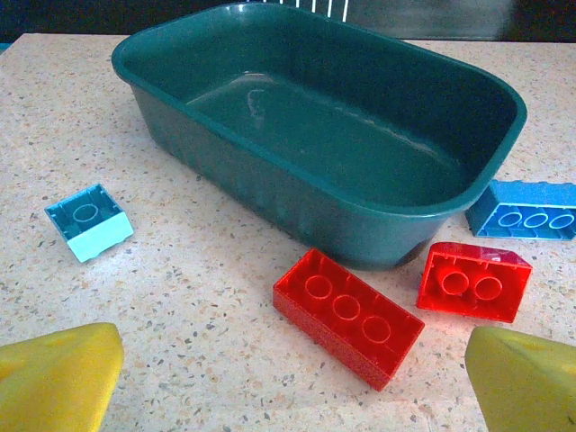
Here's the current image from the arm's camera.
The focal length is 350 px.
Operator: Which item is farther from the fingertips of the robot's gripper, the red four-stud brick at (474,282) or the blue brick at (526,211)?
A. the red four-stud brick
B. the blue brick
Robot: B. the blue brick
Operator: Which lies at a greater distance from the gripper's fingertips, the dark teal tub at (270,193) or the little light-blue brick at (88,222)?
A. the little light-blue brick
B. the dark teal tub
Robot: A. the little light-blue brick
Operator: right or left: where does the blue brick at (526,211) have to go to get to the red six-stud brick at (346,315)?
A. right
B. left
Robot: B. left
